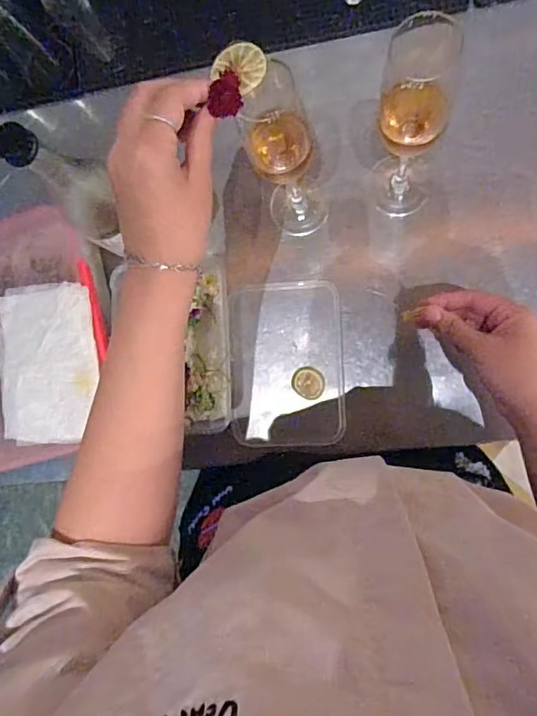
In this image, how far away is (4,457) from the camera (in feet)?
1.727

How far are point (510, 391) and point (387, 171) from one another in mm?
273

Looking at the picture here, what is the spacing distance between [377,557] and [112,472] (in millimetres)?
178

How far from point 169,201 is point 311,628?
25.0 cm

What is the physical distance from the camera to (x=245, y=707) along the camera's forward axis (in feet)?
0.619

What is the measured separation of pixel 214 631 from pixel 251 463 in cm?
32.6

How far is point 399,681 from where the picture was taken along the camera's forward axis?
0.202m

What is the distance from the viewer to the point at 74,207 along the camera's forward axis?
1.628 ft

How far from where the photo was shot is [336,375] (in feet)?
1.764

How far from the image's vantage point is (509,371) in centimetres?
40.9

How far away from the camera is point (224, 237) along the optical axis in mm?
570

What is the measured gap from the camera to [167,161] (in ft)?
0.999

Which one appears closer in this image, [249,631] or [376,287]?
[249,631]

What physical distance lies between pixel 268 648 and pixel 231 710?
0.092 ft

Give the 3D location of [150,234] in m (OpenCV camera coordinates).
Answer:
(-0.075, -0.079, 0.318)

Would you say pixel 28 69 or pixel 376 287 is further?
pixel 28 69

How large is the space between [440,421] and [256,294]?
0.239 meters

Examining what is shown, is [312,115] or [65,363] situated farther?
[312,115]

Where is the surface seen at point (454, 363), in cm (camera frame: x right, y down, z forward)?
(19.3, 0.6, 52.0)

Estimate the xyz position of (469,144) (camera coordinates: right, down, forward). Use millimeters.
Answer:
(208, -222, 521)

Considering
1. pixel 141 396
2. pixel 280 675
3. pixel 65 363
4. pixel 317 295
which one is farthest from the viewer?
pixel 317 295

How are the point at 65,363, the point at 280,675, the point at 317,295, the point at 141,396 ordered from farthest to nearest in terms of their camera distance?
the point at 317,295 > the point at 65,363 > the point at 141,396 > the point at 280,675

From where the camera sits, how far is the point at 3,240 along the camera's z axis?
559mm
